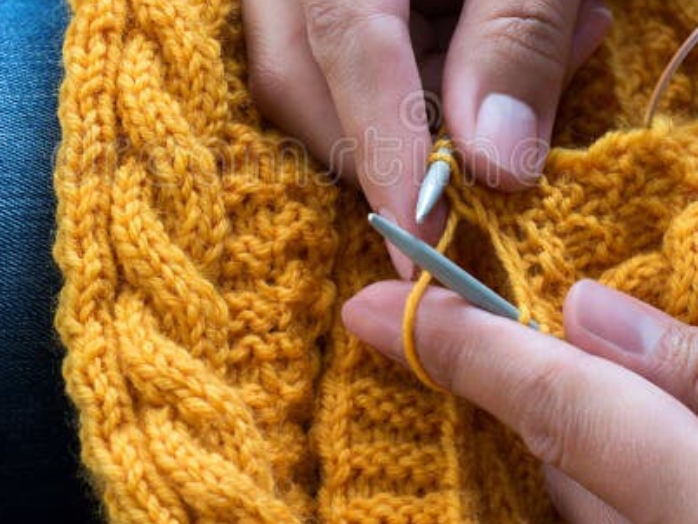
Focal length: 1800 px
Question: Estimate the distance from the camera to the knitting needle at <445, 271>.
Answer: 324 mm.

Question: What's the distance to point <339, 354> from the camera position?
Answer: 345 mm.

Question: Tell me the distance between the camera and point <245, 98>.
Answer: 356 mm.

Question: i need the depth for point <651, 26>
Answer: 375 mm.

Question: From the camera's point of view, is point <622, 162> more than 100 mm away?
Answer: Yes.

